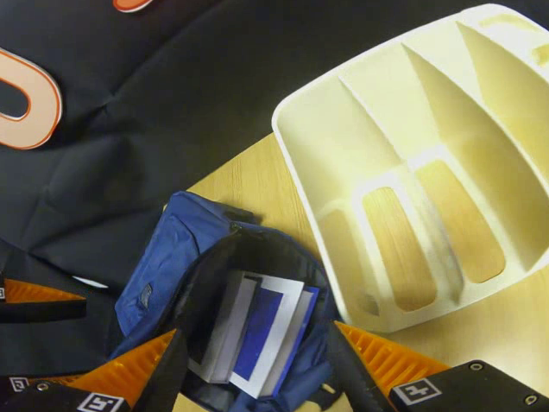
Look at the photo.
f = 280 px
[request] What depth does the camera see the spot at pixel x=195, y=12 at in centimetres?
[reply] 27.2
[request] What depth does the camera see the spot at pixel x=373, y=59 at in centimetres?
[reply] 22.8
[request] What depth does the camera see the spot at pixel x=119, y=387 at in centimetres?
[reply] 6.8
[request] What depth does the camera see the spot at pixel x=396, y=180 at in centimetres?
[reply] 34.7
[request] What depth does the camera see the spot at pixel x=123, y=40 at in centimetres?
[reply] 27.3
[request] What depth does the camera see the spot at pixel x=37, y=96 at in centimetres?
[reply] 29.3
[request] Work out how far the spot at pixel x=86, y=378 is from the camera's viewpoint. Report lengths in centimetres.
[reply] 6.7
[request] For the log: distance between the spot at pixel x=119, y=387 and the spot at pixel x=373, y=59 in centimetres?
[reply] 32.9
